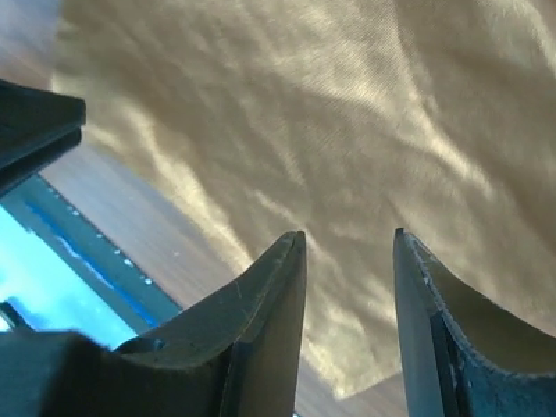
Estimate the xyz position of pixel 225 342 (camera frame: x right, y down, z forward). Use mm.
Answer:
(-7, 18, 77)

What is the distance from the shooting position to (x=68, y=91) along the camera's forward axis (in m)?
0.360

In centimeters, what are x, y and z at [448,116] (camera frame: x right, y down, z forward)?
(5.4, -2.9, 16.6)

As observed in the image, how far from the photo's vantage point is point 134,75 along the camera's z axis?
11.40 inches

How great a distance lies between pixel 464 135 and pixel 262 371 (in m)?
0.113

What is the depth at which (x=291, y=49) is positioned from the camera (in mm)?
199

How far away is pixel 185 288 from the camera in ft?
1.345

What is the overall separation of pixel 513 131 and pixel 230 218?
0.584ft

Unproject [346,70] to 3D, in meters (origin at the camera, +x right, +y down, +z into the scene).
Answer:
(0.024, -0.048, 0.186)

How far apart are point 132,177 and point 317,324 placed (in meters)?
0.158

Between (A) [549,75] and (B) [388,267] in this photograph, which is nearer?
(A) [549,75]

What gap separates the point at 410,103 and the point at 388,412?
0.196 m

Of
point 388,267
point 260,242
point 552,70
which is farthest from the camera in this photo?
point 260,242

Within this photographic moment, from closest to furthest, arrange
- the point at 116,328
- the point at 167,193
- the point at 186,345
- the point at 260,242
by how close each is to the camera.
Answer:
the point at 186,345
the point at 260,242
the point at 167,193
the point at 116,328

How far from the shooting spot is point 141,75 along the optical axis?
0.933 feet

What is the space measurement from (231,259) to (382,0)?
0.200 m

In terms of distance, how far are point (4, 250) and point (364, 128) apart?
71.1cm

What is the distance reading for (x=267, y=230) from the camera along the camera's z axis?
0.278 m

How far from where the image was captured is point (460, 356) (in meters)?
0.067

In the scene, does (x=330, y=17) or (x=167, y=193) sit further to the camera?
(x=167, y=193)

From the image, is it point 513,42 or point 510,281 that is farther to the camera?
point 510,281

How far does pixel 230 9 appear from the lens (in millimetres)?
210

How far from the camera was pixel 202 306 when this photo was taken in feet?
0.317
